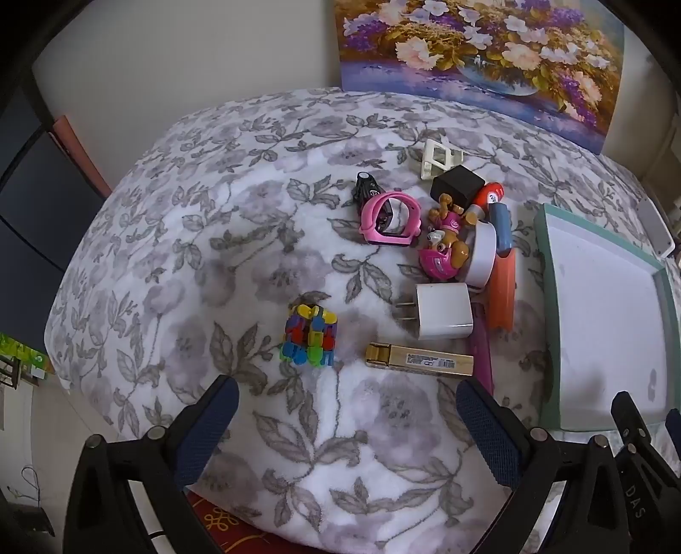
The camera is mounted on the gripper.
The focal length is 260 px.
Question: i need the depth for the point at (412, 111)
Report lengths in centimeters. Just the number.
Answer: 34.7

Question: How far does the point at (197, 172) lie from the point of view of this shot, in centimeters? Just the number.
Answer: 33.6

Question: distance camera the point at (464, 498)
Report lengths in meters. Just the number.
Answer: 0.142

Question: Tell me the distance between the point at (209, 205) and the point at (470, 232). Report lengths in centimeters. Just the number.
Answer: 30.2

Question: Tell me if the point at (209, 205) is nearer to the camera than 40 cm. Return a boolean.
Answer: True

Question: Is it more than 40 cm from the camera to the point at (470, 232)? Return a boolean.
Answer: False

